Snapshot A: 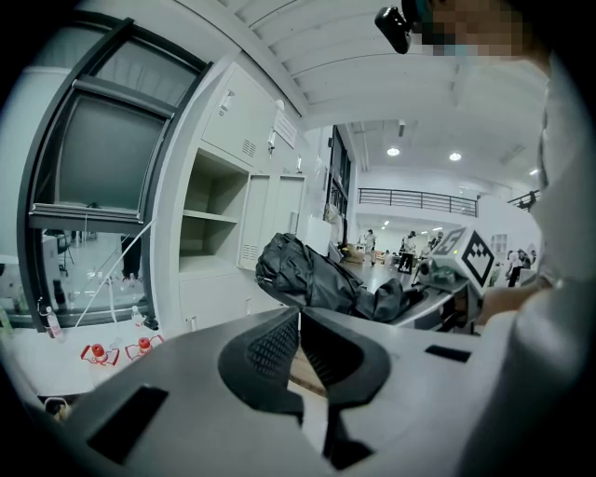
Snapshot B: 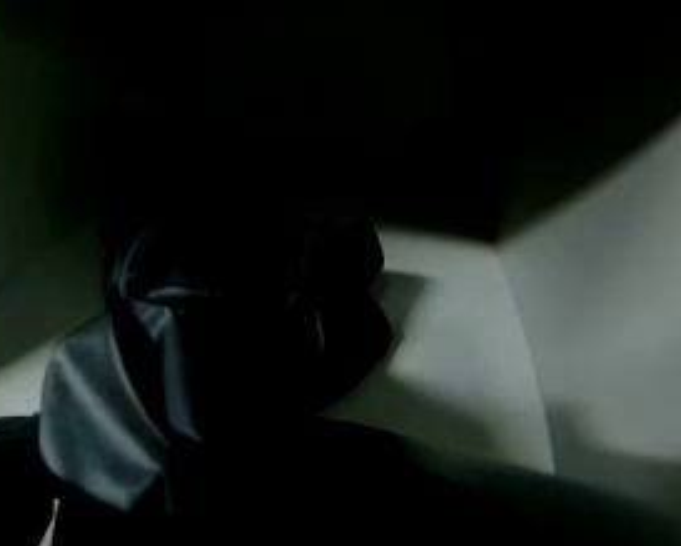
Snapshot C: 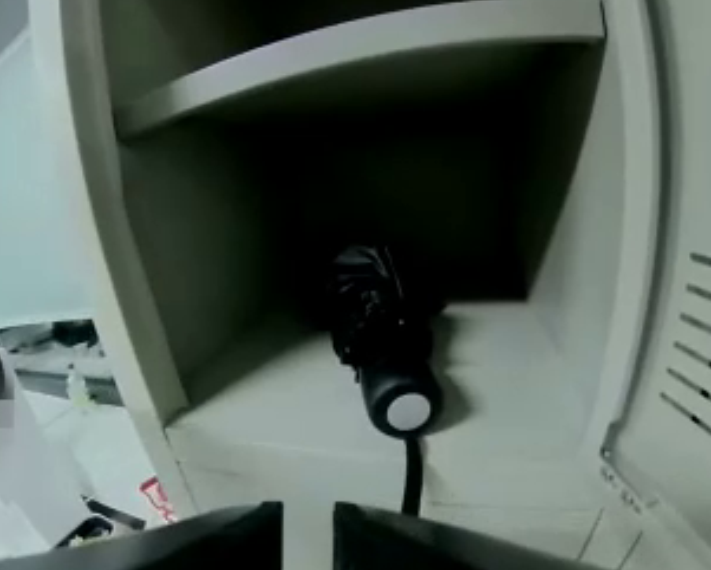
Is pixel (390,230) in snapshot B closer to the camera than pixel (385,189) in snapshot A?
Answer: Yes
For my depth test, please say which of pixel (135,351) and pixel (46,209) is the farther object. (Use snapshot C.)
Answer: Pixel (46,209)
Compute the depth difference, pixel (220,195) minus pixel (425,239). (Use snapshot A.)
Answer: About -161.0 inches
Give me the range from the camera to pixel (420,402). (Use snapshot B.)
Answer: About 6.7 inches
